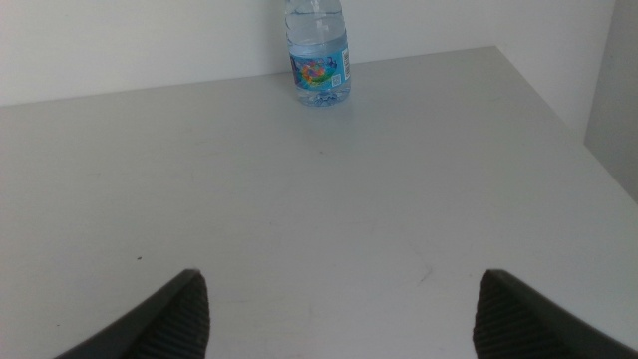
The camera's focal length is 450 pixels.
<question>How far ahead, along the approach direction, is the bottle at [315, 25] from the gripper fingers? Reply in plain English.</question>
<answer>Measured along the approach axis, the fingertips are short of the bottle at [315, 25] by 40 cm.</answer>
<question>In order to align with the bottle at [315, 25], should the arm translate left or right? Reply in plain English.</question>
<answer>Measured against the claw, the bottle at [315, 25] lies left.</answer>
